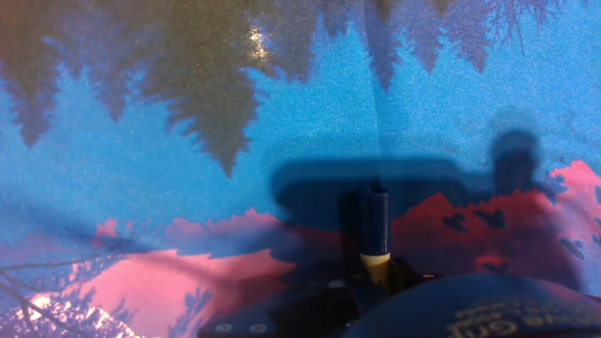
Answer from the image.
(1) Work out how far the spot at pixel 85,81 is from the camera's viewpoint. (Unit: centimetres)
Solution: 19.9
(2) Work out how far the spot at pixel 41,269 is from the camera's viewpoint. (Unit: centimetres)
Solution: 21.1
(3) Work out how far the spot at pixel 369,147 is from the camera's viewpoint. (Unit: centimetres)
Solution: 21.2
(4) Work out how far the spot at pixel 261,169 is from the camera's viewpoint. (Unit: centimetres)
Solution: 21.1
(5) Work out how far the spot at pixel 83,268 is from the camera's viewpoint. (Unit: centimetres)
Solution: 21.2
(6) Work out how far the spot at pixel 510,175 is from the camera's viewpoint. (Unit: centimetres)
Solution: 22.0
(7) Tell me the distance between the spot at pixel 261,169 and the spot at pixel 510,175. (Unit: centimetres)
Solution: 12.8
